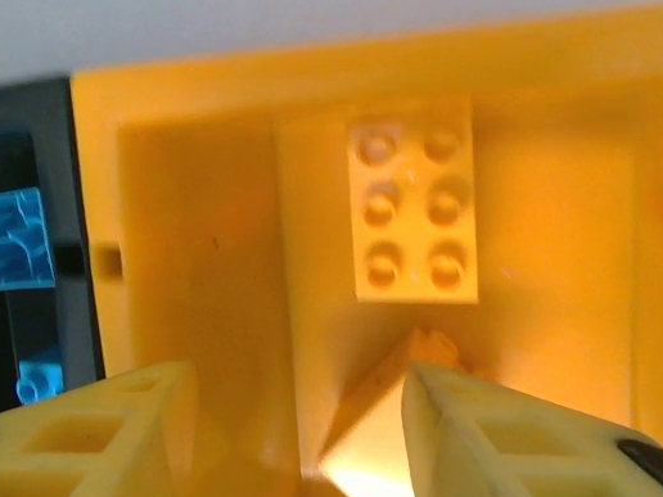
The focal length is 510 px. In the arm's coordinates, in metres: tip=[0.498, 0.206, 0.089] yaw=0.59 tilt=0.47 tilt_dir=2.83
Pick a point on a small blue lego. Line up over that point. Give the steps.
Small blue lego: pixel (9, 217)
Spot straight below the gripper: (363, 294)
Gap right in the image ≈ -0.116 m
Gap up in the image ≈ 0.021 m
Image right, in the arm's axes = (cos(yaw), sin(yaw)) = (cos(0.59), sin(0.59)) = (0.831, 0.556)
Image up, in the arm's axes = (-sin(yaw), cos(yaw)) = (-0.556, 0.831)
Move = gap right × image right + gap up × image up = -0.116 × (0.831, 0.556) + 0.021 × (-0.556, 0.831) = (-0.108, -0.047) m
Goal = tip + move = (0.498, 0.206) + (-0.108, -0.047) = (0.390, 0.159) m
Length of the move = √((-0.108)² + (-0.047)²) = 0.118 m
Lined up before moving (within 0.02 m)? 0.118 ≥ 0.02, so no
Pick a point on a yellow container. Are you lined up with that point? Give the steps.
Yellow container: pixel (215, 159)
Spot straight below the gripper: (363, 294)
Gap right in the image ≈ -0.029 m
Gap up in the image ≈ 0.041 m
Image right, in the arm's axes = (cos(yaw), sin(yaw)) = (cos(0.59), sin(0.59)) = (0.831, 0.556)
Image up, in the arm's axes = (-sin(yaw), cos(yaw)) = (-0.556, 0.831)
Move = gap right × image right + gap up × image up = -0.029 × (0.831, 0.556) + 0.041 × (-0.556, 0.831) = (-0.047, 0.018) m
Goal = tip + move = (0.498, 0.206) + (-0.047, 0.018) = (0.451, 0.224) m
Length of the move = √((-0.047)² + 0.018²) = 0.050 m
Lined up (within 0.02 m)? 0.050 ≥ 0.02, so no
